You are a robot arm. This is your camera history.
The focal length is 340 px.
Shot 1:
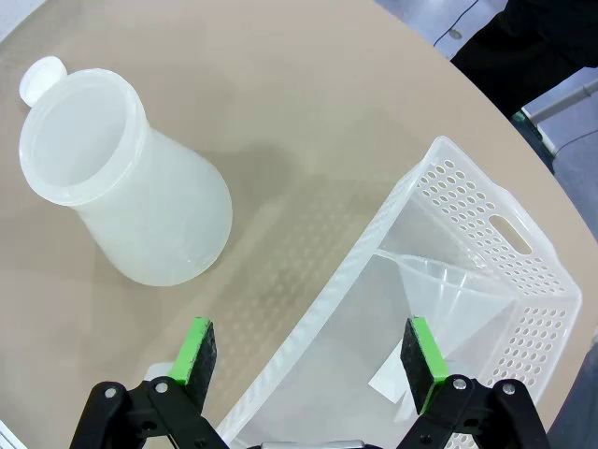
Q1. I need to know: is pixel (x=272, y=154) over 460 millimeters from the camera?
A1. no

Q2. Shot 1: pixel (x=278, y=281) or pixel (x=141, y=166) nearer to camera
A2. pixel (x=141, y=166)

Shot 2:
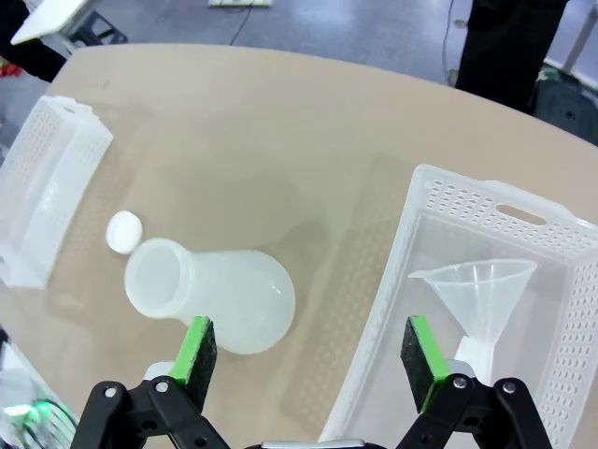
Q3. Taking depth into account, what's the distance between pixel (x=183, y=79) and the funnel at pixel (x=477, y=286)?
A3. 487 millimeters

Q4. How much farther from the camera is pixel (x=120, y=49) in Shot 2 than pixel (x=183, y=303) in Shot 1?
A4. 298 millimeters

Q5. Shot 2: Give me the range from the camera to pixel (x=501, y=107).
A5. 346 millimeters

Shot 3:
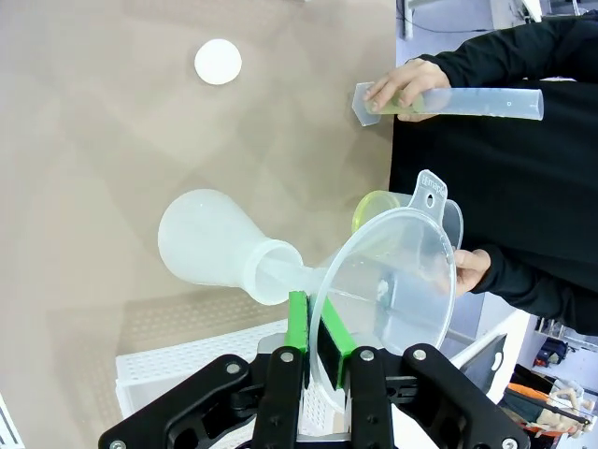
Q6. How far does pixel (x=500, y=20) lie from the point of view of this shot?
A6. 2736 millimeters

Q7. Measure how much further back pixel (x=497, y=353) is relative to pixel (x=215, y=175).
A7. 785 millimeters

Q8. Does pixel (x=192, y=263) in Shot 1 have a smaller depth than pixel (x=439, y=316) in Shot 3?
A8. no

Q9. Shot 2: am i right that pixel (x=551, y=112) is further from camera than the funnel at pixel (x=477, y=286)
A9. yes

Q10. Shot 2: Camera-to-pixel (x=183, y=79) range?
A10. 464 millimeters

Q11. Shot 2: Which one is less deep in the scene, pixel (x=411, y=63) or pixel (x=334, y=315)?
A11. pixel (x=334, y=315)

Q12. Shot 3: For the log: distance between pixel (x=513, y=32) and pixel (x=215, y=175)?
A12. 520 millimeters

